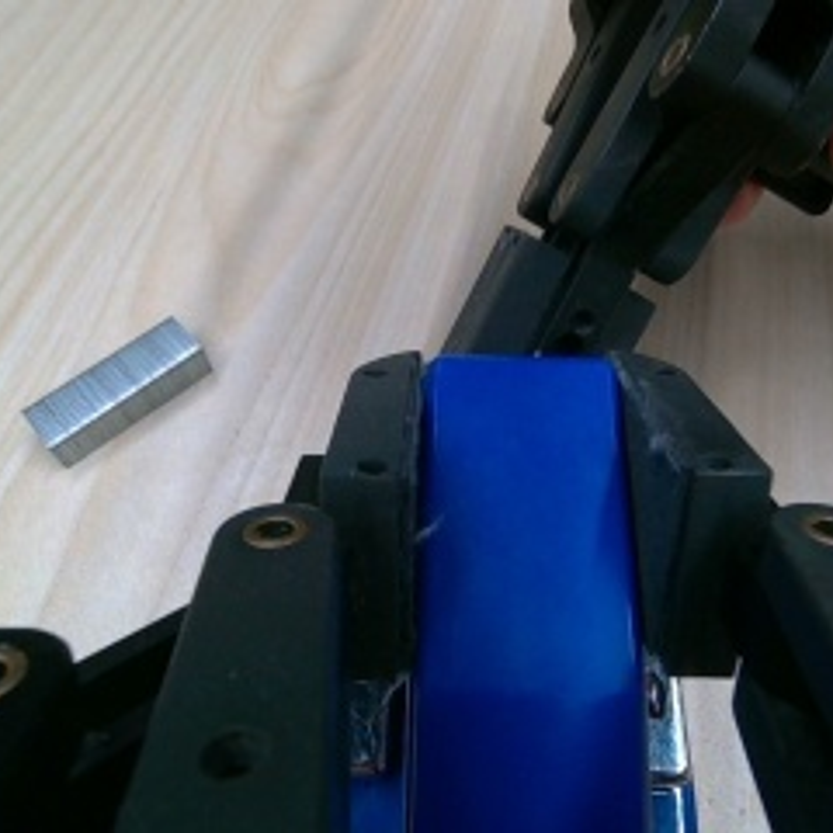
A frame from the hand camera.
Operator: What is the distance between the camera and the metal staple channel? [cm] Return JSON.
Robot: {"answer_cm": 16}
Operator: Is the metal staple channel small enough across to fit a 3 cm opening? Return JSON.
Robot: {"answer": true}
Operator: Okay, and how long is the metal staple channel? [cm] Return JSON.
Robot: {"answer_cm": 3}
